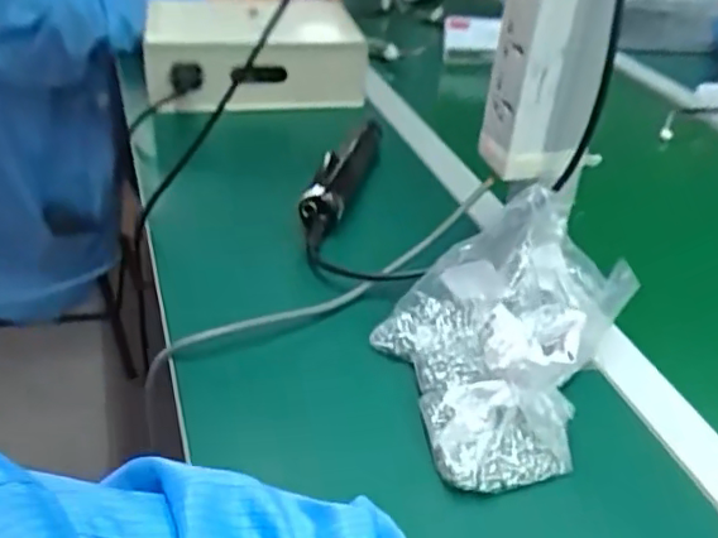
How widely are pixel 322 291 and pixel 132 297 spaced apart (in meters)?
1.04

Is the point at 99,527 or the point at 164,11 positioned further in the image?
the point at 164,11

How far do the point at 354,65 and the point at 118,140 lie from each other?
54.7 cm

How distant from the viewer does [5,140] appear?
51.55 inches

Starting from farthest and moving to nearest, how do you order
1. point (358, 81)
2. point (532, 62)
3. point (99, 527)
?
point (358, 81)
point (532, 62)
point (99, 527)

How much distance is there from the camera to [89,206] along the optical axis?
4.564 ft

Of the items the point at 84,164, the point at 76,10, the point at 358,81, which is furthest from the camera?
the point at 84,164

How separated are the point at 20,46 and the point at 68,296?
563 mm

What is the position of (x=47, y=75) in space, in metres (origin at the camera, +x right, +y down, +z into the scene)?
(-0.511, -0.319, 1.204)

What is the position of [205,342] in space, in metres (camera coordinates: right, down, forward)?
(-0.110, 0.053, 0.520)

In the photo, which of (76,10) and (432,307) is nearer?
(432,307)

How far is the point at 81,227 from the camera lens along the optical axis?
135.4 centimetres

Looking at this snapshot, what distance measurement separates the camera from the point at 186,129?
87.4cm

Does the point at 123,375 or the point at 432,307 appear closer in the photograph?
the point at 432,307

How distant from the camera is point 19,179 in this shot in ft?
4.40

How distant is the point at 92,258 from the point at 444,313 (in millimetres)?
1030

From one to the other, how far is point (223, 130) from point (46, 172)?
2.250 ft

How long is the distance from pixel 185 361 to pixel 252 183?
0.881ft

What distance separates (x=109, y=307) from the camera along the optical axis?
1586mm

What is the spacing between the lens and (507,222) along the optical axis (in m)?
0.54

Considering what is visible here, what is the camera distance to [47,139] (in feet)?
4.25

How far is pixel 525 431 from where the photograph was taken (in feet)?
1.52

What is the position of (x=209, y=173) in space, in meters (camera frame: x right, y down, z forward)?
(-0.154, -0.098, 0.750)
